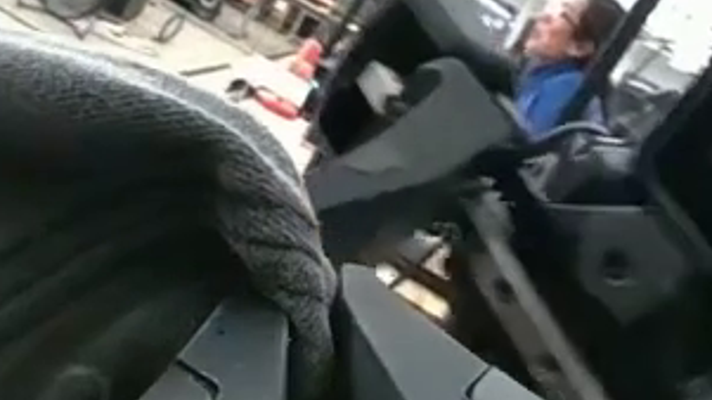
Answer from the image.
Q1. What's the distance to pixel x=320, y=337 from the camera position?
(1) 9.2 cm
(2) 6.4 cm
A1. (1) 9.2 cm

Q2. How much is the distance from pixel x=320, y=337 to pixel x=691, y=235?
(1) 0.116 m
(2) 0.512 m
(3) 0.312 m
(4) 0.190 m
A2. (1) 0.116 m

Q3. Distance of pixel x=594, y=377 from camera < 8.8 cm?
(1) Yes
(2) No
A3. (2) No

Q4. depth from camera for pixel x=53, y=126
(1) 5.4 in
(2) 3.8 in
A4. (2) 3.8 in

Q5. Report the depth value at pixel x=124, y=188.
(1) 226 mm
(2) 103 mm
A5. (2) 103 mm

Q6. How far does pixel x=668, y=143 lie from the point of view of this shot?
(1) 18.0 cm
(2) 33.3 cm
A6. (1) 18.0 cm

